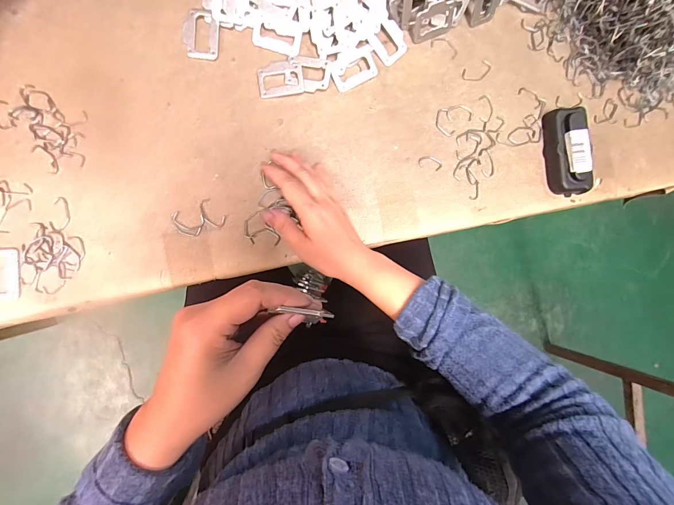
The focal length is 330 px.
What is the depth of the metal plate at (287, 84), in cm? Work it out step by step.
Edge pixels: (257, 80), (303, 80)
Real span ~ 5.2 cm
Apparent span = 303 - 257 = 46 px
Distance = focal length * real span / apparent span = 330 * 5.2 / 46 = 37.3 cm
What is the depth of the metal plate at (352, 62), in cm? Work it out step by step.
Edge pixels: (331, 77), (373, 60)
Real span ~ 5.4 cm
Apparent span = sqrt((373 - 331)**2 + (77 - 60)**2) = 45 px
Distance = focal length * real span / apparent span = 330 * 5.4 / 45 = 39.6 cm
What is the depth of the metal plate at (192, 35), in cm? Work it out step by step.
Edge pixels: (201, 9), (201, 59)
Real span ~ 5.5 cm
Apparent span = 59 - 9 = 50 px
Distance = focal length * real span / apparent span = 330 * 5.5 / 50 = 36.3 cm
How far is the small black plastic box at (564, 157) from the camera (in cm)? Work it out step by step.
Edge pixels: (561, 108), (569, 196)
Real span ~ 11.0 cm
Apparent span = sqrt((569 - 561)**2 + (196 - 108)**2) = 88 px
Distance = focal length * real span / apparent span = 330 * 11.0 / 88 = 41.2 cm
